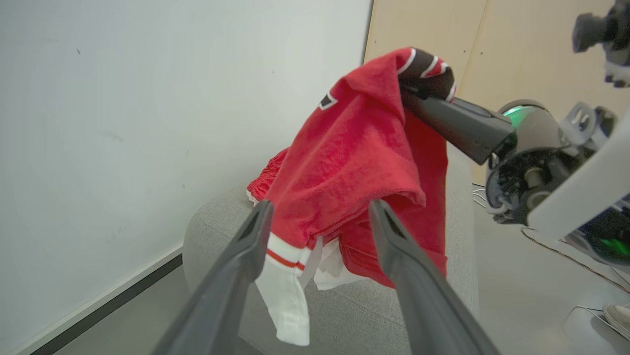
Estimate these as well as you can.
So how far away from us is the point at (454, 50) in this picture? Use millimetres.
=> 1177 millimetres.
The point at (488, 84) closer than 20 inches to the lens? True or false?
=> False.
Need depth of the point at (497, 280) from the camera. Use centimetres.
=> 81.9 centimetres.
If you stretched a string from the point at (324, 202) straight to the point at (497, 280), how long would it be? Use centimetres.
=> 98.4 centimetres.
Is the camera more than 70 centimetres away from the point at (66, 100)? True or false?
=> False.
